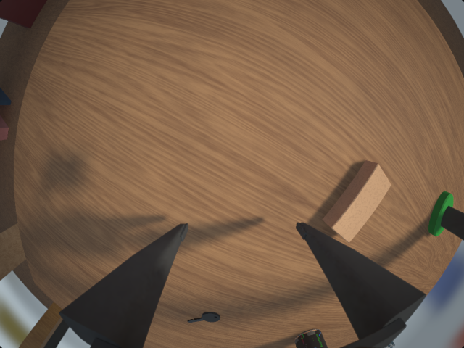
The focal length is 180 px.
How far must the arm move sideways so the gripper is aligned with the key near (206, 317)? Tell me briefly.
That's 4.3 cm left.

How much should the hand move in the plane normal to the approach direction to point right at the spot at pixel (375, 109)? Tell me briefly.
The move is 14.4 cm right and 10.7 cm up.

What's the approach distance from the fingertips to the spot at pixel (375, 109)? Tell me briefly.
Roughly 2.6 cm.

Am I, at my fingertips, closer than 60 cm to the spot at pixel (412, 108)? (Y/N)
Y

